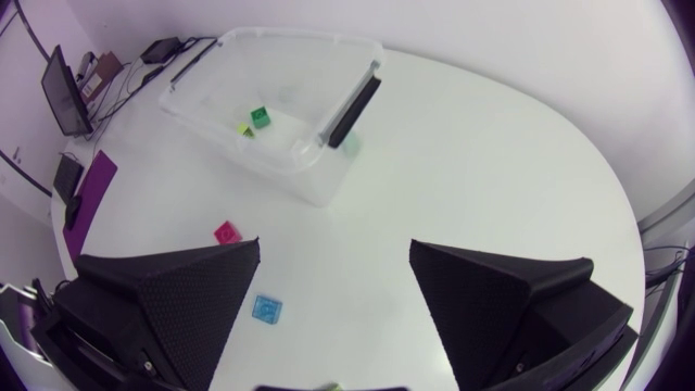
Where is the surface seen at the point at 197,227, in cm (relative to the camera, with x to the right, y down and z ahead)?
(-24.4, 7.7, 37.5)

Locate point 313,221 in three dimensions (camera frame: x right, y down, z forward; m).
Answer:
(-0.036, 0.055, 0.357)

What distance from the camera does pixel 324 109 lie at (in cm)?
39.5

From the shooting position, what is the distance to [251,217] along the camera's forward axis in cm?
37.1

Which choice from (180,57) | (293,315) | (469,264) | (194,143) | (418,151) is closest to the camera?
(469,264)

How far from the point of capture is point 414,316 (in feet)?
0.91

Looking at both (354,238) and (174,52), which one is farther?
(174,52)

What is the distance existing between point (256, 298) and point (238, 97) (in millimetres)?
348

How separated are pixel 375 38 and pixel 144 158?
0.65 meters

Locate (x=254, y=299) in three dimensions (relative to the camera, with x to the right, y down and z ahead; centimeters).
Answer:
(-11.9, 16.6, 31.1)

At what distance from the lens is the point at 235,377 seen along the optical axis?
0.838 ft

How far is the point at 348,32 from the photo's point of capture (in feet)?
1.76

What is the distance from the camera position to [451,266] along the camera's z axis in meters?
0.07

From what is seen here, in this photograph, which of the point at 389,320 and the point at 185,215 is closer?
the point at 389,320

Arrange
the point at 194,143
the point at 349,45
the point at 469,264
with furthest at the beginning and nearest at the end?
the point at 194,143 > the point at 349,45 > the point at 469,264

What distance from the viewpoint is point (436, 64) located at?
0.48 metres

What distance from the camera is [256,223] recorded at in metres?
0.36

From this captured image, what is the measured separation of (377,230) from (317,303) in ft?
0.43

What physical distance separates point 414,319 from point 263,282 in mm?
214

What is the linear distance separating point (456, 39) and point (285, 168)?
1.574 ft

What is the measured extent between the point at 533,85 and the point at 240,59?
2.045 ft

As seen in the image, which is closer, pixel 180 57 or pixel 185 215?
pixel 185 215

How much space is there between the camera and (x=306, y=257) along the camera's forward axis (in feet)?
1.09
